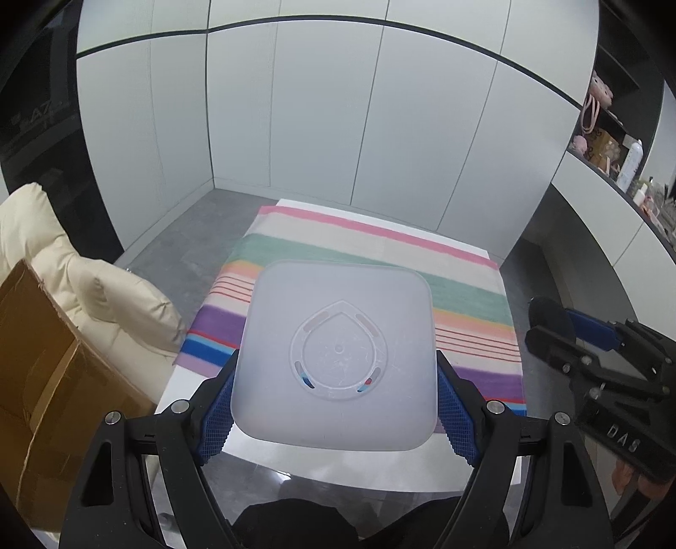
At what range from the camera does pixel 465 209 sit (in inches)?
43.63

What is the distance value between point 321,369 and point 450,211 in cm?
126.3

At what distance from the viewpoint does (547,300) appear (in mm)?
136

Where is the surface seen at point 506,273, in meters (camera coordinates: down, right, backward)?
(-0.070, 0.992, -1.273)

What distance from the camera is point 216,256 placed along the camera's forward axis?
108.2 cm

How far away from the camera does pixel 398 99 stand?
84.7 cm

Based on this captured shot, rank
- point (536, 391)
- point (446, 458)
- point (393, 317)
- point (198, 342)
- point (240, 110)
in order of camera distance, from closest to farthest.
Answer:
point (393, 317)
point (446, 458)
point (198, 342)
point (536, 391)
point (240, 110)

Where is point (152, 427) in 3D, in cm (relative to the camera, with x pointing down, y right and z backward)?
(4.7, -6.1, -6.0)

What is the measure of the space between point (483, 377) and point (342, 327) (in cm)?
37.3

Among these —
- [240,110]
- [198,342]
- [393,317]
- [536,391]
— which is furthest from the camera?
[240,110]

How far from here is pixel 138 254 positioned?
102.6cm

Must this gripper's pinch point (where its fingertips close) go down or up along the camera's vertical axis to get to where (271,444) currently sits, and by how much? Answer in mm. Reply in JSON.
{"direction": "down", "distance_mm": 159}

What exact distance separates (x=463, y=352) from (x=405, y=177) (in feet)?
3.13

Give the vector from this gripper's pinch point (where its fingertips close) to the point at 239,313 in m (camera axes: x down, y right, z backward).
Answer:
(0.008, -0.151, -0.253)

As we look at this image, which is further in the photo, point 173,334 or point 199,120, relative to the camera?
point 199,120

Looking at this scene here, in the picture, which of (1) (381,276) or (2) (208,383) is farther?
(1) (381,276)

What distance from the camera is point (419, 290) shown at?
112 millimetres

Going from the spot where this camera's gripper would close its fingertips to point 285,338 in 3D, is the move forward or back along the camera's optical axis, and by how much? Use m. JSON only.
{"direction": "back", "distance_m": 0.031}

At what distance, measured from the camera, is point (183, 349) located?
32.8cm

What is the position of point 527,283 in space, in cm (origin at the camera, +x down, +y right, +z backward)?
(-1.4, 114.6, -125.0)

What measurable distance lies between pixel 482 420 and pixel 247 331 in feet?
0.31

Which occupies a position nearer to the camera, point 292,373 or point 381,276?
point 292,373

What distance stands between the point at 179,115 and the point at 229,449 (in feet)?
4.62

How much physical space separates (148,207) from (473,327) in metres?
1.39

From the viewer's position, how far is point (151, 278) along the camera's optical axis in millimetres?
948

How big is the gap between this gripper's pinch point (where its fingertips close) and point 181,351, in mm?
306

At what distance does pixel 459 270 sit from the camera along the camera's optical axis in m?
0.52
